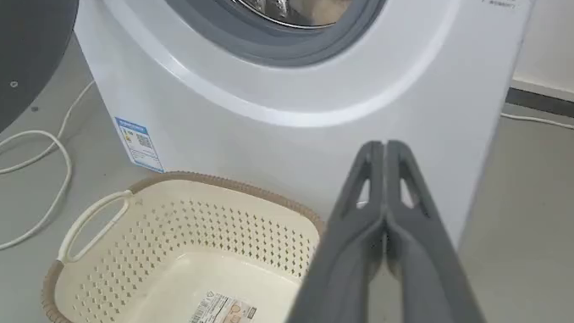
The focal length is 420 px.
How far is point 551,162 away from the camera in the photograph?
77.2cm

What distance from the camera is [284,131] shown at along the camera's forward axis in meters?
0.567

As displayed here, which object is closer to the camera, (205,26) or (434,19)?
(434,19)

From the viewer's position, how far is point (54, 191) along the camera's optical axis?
0.852m

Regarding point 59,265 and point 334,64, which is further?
point 59,265

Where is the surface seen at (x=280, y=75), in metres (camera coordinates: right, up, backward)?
(-0.008, 0.108, -0.529)

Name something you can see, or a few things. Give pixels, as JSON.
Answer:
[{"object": "white cable", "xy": [70, 169]}]

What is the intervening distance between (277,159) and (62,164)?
0.510 meters

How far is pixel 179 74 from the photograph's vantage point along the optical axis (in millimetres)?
606

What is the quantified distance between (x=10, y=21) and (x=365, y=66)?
1.286 feet

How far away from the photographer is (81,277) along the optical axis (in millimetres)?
570

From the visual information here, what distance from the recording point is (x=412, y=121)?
1.460 ft

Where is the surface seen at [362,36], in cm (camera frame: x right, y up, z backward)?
(8.0, 13.6, -43.5)

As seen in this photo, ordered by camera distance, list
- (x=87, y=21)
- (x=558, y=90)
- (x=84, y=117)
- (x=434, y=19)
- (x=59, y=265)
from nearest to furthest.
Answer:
(x=434, y=19) < (x=59, y=265) < (x=87, y=21) < (x=558, y=90) < (x=84, y=117)

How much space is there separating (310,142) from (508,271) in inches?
15.25

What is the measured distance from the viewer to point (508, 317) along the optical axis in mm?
569

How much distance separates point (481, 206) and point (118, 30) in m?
0.647

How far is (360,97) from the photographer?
48.0cm
